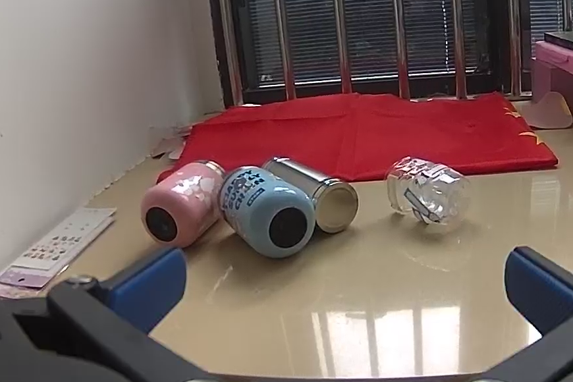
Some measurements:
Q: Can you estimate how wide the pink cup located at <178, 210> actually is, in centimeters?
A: 7.8 centimeters
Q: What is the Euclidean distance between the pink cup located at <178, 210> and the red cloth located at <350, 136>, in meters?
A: 0.380 meters
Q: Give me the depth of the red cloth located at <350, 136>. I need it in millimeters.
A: 846 millimeters
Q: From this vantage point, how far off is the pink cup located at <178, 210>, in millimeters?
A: 531 millimeters
